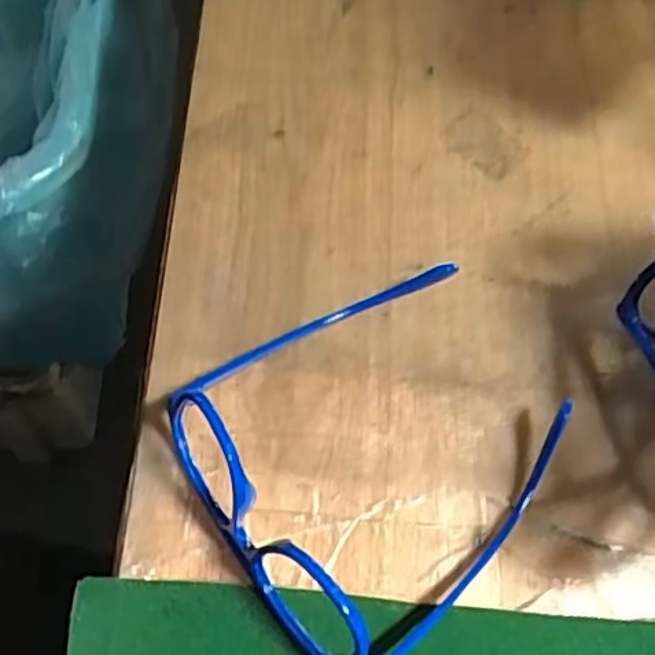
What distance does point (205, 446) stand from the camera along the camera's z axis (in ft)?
1.034

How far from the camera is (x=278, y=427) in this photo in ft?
1.030

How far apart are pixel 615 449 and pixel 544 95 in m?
0.182

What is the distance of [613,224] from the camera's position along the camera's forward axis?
369mm

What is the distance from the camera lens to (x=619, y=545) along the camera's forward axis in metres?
0.301

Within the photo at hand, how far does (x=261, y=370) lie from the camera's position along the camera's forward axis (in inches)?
12.87

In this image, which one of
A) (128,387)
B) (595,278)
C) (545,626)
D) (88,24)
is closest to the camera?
(545,626)

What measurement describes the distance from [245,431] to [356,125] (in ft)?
0.540

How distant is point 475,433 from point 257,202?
14.7 cm

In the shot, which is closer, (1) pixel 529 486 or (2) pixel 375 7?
(1) pixel 529 486

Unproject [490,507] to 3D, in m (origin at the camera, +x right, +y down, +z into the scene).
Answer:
(0.063, 0.069, 0.305)

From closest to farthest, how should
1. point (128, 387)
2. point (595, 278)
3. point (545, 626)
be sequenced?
point (545, 626)
point (595, 278)
point (128, 387)

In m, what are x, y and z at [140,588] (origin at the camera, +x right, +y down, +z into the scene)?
(-0.068, 0.095, 0.281)

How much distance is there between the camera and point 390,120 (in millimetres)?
391

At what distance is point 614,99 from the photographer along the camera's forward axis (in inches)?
15.75

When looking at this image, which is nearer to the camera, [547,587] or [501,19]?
[547,587]

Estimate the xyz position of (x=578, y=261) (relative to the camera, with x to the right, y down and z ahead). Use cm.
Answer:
(11.2, -2.9, 36.0)

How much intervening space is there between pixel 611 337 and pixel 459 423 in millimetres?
79

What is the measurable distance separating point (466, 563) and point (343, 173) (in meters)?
0.188

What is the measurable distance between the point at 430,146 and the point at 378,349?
11.4 centimetres

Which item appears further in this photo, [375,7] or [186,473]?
[375,7]

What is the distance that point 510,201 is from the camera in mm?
372

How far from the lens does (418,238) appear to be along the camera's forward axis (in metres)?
0.359
